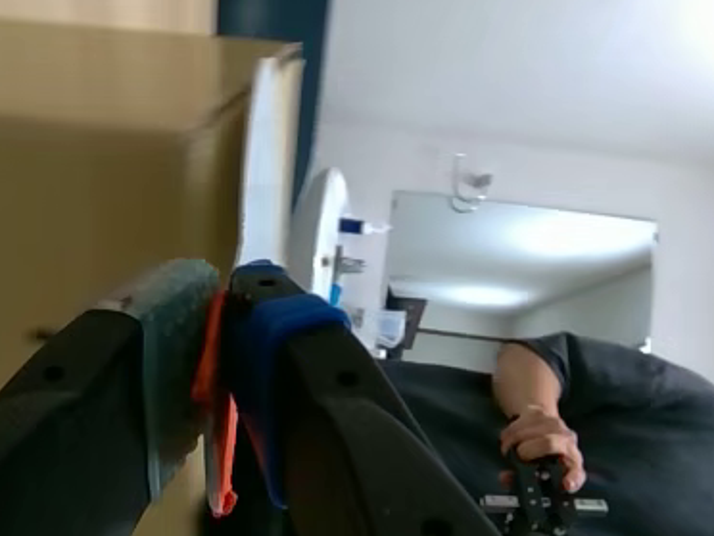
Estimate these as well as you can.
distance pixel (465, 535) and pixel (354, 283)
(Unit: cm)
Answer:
266 centimeters
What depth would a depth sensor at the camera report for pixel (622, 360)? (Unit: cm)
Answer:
122 centimeters
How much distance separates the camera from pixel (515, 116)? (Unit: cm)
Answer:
257 centimeters
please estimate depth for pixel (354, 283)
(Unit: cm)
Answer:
272 centimeters
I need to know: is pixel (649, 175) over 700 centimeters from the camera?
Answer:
No
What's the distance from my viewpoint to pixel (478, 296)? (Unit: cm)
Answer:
347 centimeters
